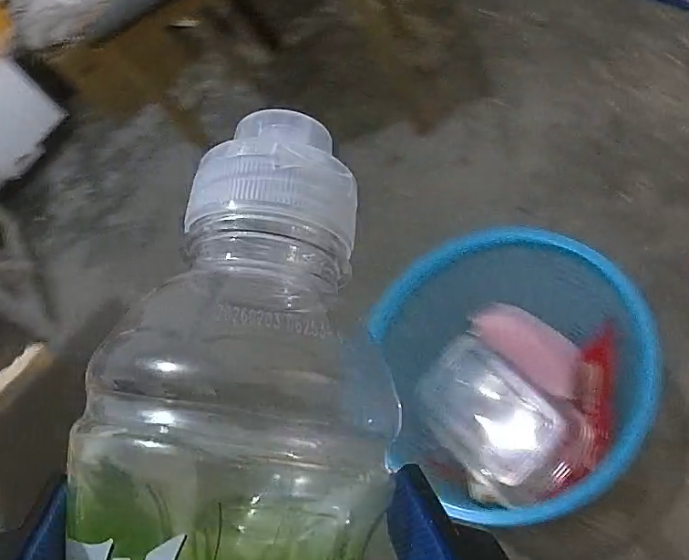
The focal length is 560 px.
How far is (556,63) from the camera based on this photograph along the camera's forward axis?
0.874 meters

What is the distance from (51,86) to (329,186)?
173.7 cm

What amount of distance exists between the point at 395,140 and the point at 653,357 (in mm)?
635

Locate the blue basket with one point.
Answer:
(625, 461)

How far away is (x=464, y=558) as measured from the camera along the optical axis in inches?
3.16

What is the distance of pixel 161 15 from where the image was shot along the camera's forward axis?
0.686 m

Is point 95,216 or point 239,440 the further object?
point 95,216

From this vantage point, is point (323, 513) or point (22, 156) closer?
point (323, 513)

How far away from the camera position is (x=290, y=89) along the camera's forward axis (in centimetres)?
113.7

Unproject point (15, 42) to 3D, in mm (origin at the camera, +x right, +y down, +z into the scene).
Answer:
(-964, -774, 1410)

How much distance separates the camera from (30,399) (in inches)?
38.51

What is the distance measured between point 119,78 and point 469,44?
88.5 centimetres

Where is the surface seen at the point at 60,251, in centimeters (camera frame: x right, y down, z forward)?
(-66.7, -8.0, 121.2)

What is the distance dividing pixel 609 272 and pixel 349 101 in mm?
719

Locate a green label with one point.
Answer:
(210,543)

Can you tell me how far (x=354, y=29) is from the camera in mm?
1167

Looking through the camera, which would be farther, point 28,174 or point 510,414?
point 28,174

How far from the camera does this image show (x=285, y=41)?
1.259m

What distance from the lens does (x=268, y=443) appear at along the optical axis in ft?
0.286
